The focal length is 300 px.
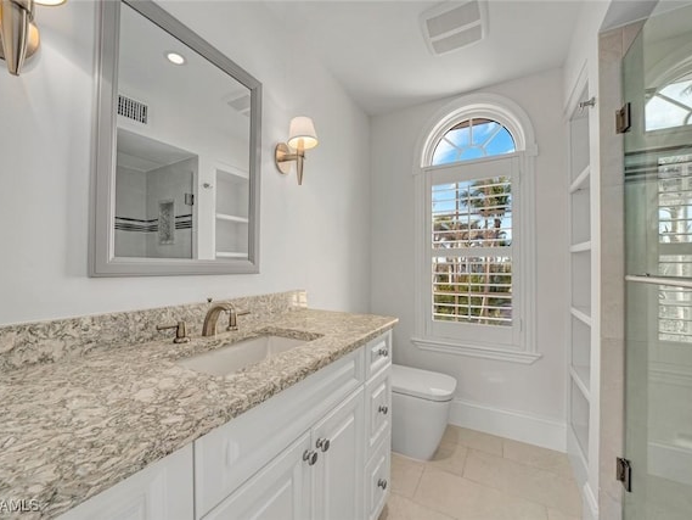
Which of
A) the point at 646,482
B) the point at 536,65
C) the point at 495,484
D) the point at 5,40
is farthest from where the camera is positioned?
the point at 536,65

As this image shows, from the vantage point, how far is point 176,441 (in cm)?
47

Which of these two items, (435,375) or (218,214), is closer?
(218,214)

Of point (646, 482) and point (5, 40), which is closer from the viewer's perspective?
point (5, 40)

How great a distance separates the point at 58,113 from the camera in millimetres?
804

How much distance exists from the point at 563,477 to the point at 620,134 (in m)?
1.79

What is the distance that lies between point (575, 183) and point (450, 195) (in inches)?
31.1

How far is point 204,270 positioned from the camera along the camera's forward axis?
1.18m

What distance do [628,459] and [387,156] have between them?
7.63 ft

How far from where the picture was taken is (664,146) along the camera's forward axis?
45.0 inches

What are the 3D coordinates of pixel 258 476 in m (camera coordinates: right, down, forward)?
(-0.20, 0.49, 0.68)

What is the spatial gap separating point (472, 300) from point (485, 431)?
930 mm

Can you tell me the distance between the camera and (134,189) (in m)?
0.96

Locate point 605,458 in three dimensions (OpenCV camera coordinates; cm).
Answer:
(110, 84, 128)

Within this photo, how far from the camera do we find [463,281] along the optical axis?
2272 millimetres

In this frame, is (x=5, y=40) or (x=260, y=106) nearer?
(x=5, y=40)

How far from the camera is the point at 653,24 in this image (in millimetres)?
1141

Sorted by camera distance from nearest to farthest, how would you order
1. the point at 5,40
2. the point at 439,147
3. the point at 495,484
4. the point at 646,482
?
1. the point at 5,40
2. the point at 646,482
3. the point at 495,484
4. the point at 439,147

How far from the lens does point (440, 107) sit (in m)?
2.35

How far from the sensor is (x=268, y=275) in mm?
1518

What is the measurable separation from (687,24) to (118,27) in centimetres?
190

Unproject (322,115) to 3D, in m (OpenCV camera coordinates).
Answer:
(-0.16, -0.97, 1.99)

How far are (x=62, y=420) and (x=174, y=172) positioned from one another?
0.86m
